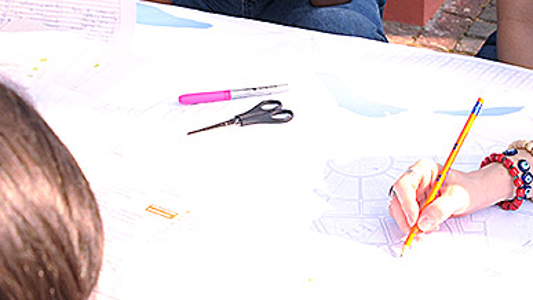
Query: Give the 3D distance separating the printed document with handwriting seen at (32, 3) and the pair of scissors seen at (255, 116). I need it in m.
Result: about 0.34 metres
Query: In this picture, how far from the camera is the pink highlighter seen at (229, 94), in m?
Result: about 1.93 metres
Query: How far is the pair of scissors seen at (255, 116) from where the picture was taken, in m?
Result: about 1.89 metres
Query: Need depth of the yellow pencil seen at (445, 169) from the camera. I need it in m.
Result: about 1.76 metres
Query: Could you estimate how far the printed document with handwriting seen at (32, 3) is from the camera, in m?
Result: about 2.04 metres
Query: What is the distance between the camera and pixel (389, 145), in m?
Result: about 1.87 metres
